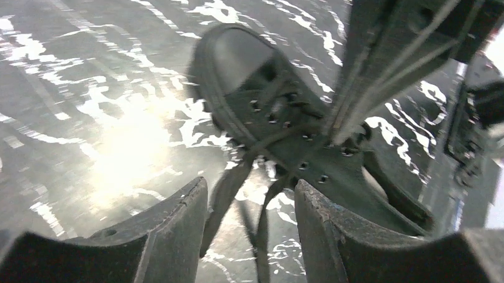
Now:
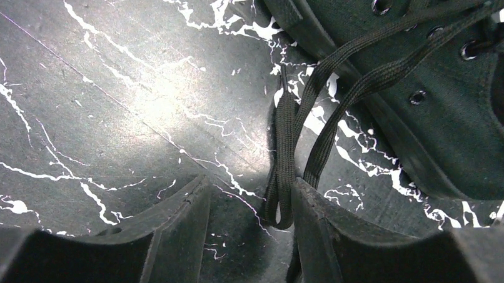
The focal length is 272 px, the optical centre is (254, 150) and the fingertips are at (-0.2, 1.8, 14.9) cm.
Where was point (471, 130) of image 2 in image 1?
[360, 198]
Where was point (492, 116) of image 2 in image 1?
[370, 189]
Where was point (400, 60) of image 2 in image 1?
[306, 156]
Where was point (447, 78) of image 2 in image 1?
[338, 167]
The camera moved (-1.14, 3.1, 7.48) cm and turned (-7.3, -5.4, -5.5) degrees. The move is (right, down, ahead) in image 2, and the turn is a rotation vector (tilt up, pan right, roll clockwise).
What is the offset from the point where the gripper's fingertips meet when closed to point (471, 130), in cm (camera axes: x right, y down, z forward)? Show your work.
Match in image 1: (360, 198)
Lens distortion: small
Without the rotation = (360, 198) rotated by (7.3, 5.4, 5.5) degrees = (385, 176)
Shift in x = 385 - 471 = -86 px
Pixels from centre = 385 - 254 = 131 px
Depth = (focal length · move right - pixels from centre · move ahead) / shift = (272 · (-1.14) - 131 · 7.48) / (-86) = (-310.08 - 979.88) / (-86) = -1289.96 / (-86) = 15.0 cm
Right of the camera ≈ 12.2 cm
Down from the camera ≈ -1.1 cm
From the fingertips = (right, down, depth) - fingertips = (12.2, -1.1, 15.0) - (-0.2, 1.8, 14.9) = (12.4, -2.9, 0.1) cm
If I closed now, would that point be between the fingertips? no
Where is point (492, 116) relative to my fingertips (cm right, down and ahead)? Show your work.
Match in image 1: (370, 189)
Lens distortion: small
Without the rotation = (370, 189) rotated by (7.3, 5.4, 5.5) degrees = (397, 168)
Shift in x = 397 - 492 = -95 px
Pixels from centre = 397 - 254 = 143 px
Depth = (focal length · move right - pixels from centre · move ahead) / shift = (272 · (-1.14) - 143 · 7.48) / (-95) = (-310.08 - 1069.64) / (-95) = -1379.72 / (-95) = 14.5 cm
Right of the camera ≈ 13.0 cm
Down from the camera ≈ -1.9 cm
From the fingertips = (right, down, depth) - fingertips = (13.0, -1.9, 14.5) - (-0.2, 1.8, 14.9) = (13.2, -3.7, -0.4) cm
If I closed now, would that point be between the fingertips? no
